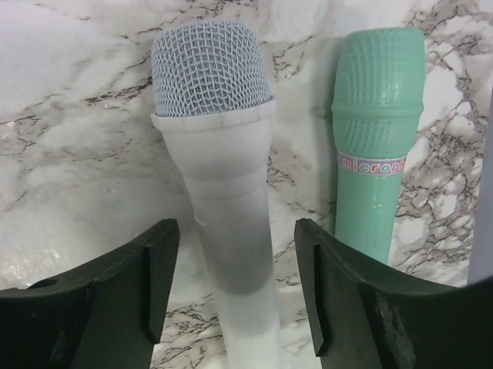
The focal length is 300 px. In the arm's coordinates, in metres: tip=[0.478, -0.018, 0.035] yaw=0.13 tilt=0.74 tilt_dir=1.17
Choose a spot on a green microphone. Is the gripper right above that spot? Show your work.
Green microphone: pixel (377, 154)
Going straight down, the gripper lands at: (236, 226)
Gap right in the picture ≈ 0.071 m
Gap up in the picture ≈ 0.033 m
Picture right, in the arm's axes = (cos(yaw), sin(yaw)) = (cos(0.13), sin(0.13)) = (0.992, 0.130)
Picture up, in the arm's axes = (-sin(yaw), cos(yaw)) = (-0.130, 0.992)
Move = gap right × picture right + gap up × picture up = 0.071 × (0.992, 0.130) + 0.033 × (-0.130, 0.992) = (0.066, 0.042) m
New position = tip + move = (0.478, -0.018) + (0.066, 0.042) = (0.544, 0.024) m
Length of the move = √(0.066² + 0.042²) = 0.078 m
Lined up (within 0.02 m)? 0.078 ≥ 0.02, so no
